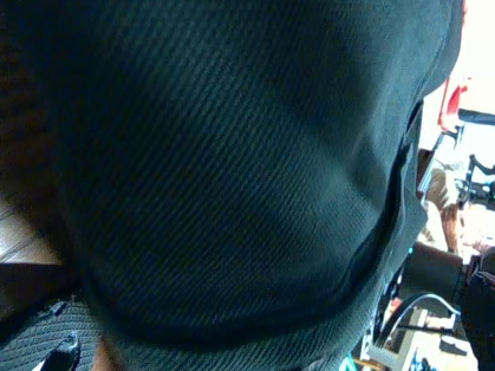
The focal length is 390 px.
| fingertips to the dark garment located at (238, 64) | 2.6 in |
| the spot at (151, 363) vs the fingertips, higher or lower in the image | lower |
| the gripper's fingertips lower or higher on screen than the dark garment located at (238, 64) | lower |
